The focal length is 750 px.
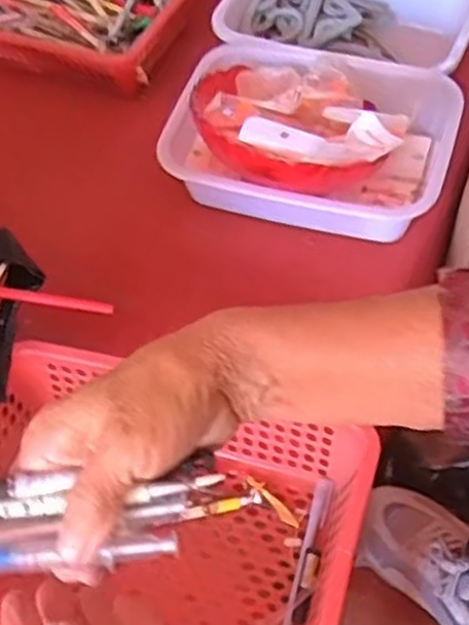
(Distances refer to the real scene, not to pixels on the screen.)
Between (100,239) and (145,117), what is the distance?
0.573 ft

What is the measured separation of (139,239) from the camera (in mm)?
849

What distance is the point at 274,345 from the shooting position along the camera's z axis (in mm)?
323

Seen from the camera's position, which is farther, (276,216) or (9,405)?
(276,216)

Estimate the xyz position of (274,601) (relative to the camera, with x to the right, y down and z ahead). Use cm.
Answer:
(3.1, 22.8, 57.0)

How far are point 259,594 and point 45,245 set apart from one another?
1.539 feet

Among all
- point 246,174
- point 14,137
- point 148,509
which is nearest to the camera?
point 148,509

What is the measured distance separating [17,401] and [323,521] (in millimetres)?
282

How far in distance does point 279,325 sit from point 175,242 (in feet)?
1.685

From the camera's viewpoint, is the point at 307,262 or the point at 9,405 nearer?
the point at 9,405

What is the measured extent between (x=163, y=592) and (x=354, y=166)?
42.5cm

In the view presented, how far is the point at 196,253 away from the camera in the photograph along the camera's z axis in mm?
810

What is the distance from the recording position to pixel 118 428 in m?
0.292

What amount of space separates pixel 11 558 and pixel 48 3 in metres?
0.829

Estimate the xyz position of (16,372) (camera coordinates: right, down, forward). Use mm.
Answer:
(-186, 54, 652)

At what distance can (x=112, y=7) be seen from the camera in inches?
37.94

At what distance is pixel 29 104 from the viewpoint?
0.949 m

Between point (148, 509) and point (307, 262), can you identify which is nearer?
point (148, 509)

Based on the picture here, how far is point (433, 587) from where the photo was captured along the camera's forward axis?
0.659 metres

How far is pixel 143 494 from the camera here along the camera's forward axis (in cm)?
30.6

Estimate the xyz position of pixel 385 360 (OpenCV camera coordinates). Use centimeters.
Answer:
(6.6, 2.2, 32.3)

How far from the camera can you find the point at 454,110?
0.821 meters

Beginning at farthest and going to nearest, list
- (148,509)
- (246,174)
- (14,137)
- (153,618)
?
(14,137), (246,174), (153,618), (148,509)
